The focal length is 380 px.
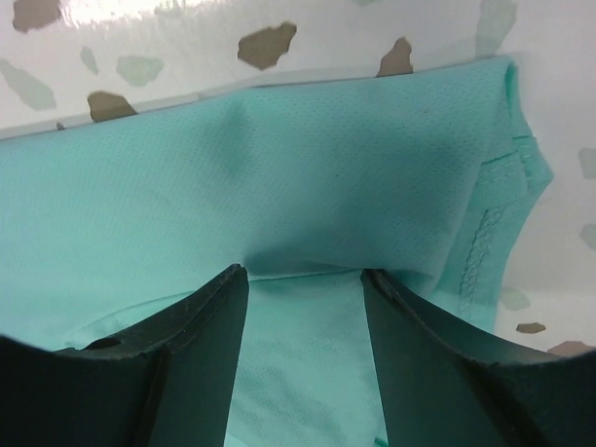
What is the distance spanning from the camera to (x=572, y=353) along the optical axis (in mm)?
151

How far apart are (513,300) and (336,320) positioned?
70mm

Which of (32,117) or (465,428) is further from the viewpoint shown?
(32,117)

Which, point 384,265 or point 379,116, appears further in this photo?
point 384,265

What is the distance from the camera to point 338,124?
12.0cm

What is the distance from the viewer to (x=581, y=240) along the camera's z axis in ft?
0.41

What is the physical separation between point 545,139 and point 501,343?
7.2cm

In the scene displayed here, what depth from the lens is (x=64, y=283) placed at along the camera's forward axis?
7.26 inches

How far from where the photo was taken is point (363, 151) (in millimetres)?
123

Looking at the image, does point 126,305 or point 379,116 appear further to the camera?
point 126,305

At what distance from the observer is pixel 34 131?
149mm

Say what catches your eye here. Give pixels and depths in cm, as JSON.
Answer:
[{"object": "shirt", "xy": [310, 173], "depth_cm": 13.0}]

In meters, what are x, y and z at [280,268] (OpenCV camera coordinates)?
(-0.007, 0.018, 0.153)

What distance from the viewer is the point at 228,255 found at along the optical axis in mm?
155

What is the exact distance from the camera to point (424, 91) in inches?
4.34

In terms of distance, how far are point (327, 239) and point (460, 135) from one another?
5.7 cm

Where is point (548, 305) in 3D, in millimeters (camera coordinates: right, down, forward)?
(96, 31, 142)
